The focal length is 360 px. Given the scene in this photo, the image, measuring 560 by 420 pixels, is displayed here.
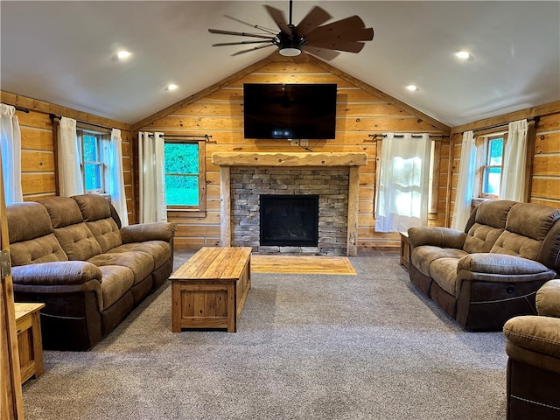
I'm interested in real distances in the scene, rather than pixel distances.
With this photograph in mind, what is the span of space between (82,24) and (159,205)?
332 cm

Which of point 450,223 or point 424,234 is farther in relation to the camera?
point 450,223

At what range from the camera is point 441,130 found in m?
5.89

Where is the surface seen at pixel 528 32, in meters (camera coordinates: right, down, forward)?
(1.96, -1.40, 2.84)

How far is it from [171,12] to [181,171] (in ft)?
10.2

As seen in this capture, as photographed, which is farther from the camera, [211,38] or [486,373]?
[211,38]

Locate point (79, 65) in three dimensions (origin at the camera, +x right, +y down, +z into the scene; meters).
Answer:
(-1.94, -1.40, 3.48)

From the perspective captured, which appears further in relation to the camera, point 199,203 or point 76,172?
point 199,203

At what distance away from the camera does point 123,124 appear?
5691 millimetres

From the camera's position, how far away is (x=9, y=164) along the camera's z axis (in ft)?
10.6

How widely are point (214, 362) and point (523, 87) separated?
3945mm

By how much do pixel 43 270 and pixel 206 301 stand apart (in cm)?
122

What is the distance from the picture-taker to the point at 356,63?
5145 millimetres

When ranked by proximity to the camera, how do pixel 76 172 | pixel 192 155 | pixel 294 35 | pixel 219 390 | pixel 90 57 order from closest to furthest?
pixel 219 390
pixel 294 35
pixel 90 57
pixel 76 172
pixel 192 155

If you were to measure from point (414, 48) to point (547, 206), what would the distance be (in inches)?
82.6

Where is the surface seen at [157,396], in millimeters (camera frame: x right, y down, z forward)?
(-731, 1112, 2143)

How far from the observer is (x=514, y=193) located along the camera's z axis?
405 cm

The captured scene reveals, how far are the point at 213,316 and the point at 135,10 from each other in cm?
263

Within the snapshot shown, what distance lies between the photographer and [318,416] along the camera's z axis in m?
1.98

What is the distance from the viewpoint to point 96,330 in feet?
9.04

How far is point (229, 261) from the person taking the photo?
3.53m

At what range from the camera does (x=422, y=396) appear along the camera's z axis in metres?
2.16

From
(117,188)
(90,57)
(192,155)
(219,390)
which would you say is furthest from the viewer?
(192,155)
